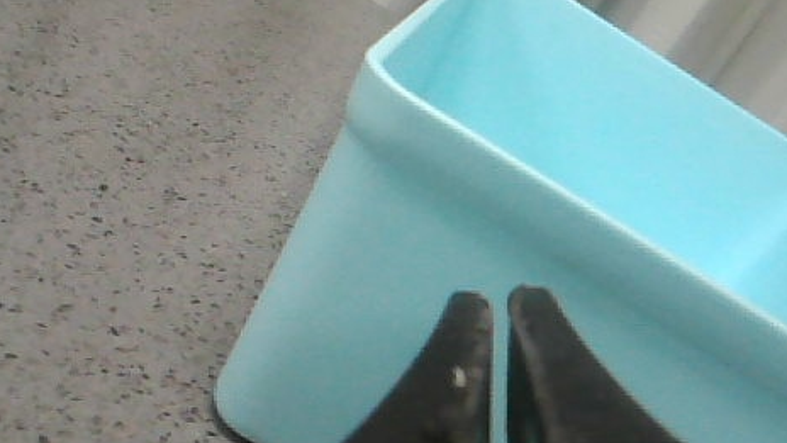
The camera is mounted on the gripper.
What's the forward offset of the box near (633, 206) from the fingertips along the tool axis?
(1) 34.3 cm
(2) 53.0 cm
1
Left or right: which way must the jaws travel to line up with the box near (633, 206)?
(1) left
(2) right
2
